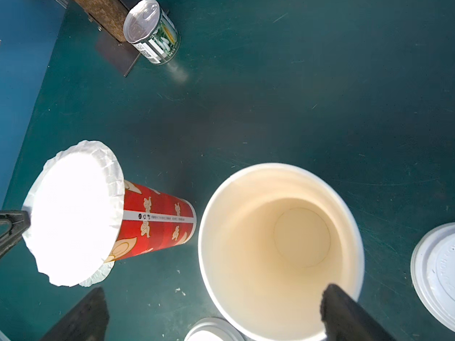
<question>Looking at this photo, what's the depth of the small tin can in m?</question>
<answer>approx. 0.382 m</answer>
<question>width check, the small tin can vs 0.044 m: is it wider
Yes or no?</question>
<answer>yes</answer>
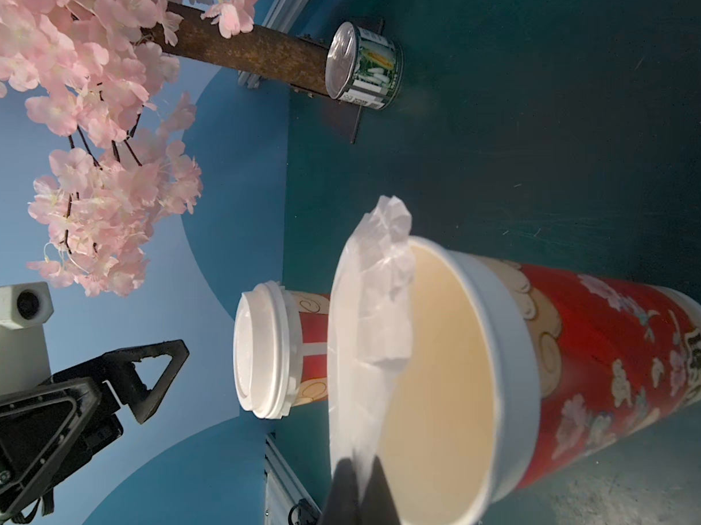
<question>Looking at this photo, what's the depth of the cup @ (x=278, y=318) in m?</question>
<answer>approx. 0.254 m</answer>
<question>width check, the small can vs 0.2 m: is it wider
Yes or no?</question>
<answer>no</answer>
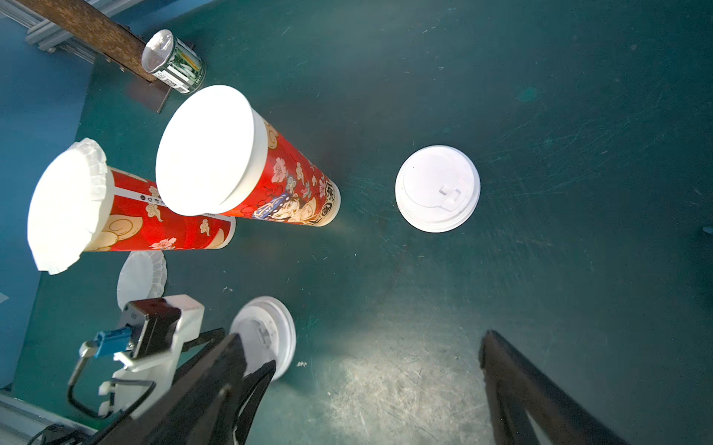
<question>Looking at this photo, what's the depth of the small tin can in m?</question>
<answer>approx. 0.410 m</answer>
<question>width check, the white lid @ (x=436, y=178) vs 0.07 m: is it wider
Yes or no?</question>
<answer>yes</answer>
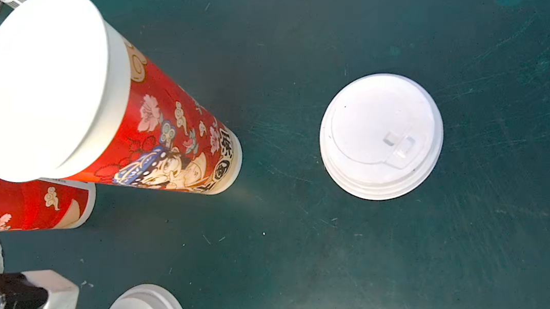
<question>Looking at this photo, what's the depth of the cup @ (x=76, y=111) in m?</question>
<answer>approx. 0.153 m</answer>
